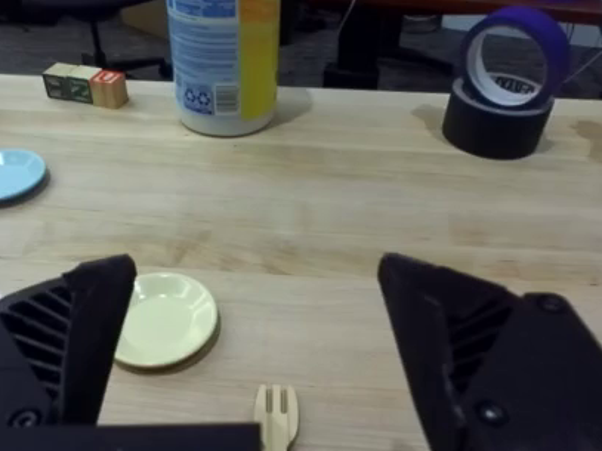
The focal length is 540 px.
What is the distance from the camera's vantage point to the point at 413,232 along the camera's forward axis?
1.470 ft

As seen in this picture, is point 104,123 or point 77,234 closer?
point 77,234

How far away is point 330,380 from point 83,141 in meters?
0.353

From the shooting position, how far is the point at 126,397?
1.028ft

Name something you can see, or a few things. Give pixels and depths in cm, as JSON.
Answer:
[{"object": "wooden fork", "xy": [274, 416], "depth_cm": 30.6}]

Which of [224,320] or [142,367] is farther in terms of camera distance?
[224,320]

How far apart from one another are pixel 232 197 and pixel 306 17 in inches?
117.63

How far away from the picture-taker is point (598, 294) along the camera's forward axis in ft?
1.338

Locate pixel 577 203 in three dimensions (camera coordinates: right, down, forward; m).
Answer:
(0.238, -0.019, 0.493)

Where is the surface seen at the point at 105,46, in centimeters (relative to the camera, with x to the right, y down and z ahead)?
(-104.7, -96.1, 283.1)

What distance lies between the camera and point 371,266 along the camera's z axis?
0.414 meters

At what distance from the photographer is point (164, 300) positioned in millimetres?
367

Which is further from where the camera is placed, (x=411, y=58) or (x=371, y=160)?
(x=411, y=58)

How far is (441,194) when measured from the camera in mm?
491

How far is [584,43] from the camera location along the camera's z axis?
9.342 feet

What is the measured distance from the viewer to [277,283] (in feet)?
1.294

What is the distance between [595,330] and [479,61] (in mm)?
294

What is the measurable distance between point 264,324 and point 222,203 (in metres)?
0.138
